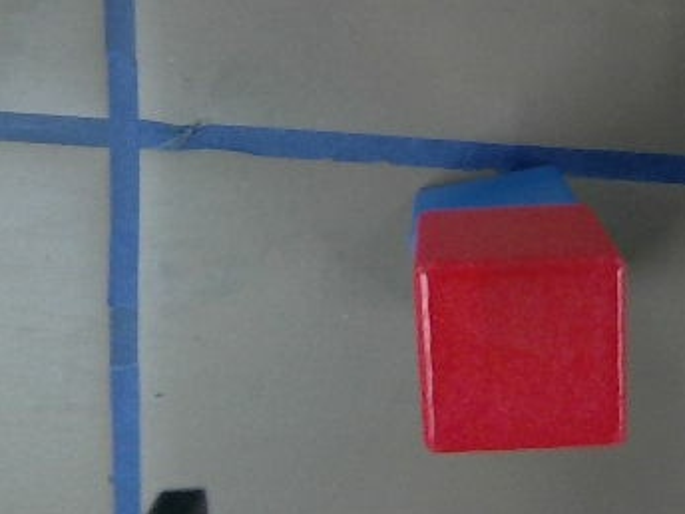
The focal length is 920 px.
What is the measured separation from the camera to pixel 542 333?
0.720 ft

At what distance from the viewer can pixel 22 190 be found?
0.323 metres

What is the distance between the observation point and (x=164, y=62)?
11.98 inches

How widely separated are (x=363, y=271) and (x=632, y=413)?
109 mm

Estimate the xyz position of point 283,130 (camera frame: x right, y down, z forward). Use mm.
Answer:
(-20, -42, 307)

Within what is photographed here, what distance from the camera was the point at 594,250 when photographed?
0.715 ft

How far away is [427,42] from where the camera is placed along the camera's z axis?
0.961 feet

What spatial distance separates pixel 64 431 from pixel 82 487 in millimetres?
23

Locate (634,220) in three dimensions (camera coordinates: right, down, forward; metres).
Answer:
(0.098, -0.012, 0.304)

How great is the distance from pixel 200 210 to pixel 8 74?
7.7 cm

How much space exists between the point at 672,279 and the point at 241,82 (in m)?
0.160

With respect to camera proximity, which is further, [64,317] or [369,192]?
[64,317]

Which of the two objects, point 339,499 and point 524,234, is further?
point 339,499

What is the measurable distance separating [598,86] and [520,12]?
0.035 m

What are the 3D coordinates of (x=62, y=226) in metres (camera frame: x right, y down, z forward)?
(-0.096, -0.011, 0.326)

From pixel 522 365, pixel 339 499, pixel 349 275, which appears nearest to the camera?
pixel 522 365

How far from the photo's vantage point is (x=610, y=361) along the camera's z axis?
220 millimetres

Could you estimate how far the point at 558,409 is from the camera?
0.735ft

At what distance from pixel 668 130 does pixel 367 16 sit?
0.347ft

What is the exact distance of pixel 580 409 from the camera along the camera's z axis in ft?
0.734

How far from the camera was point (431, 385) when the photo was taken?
0.226m

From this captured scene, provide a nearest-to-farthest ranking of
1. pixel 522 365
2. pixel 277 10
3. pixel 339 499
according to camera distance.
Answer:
pixel 522 365, pixel 277 10, pixel 339 499

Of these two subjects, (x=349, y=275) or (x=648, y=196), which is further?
(x=349, y=275)
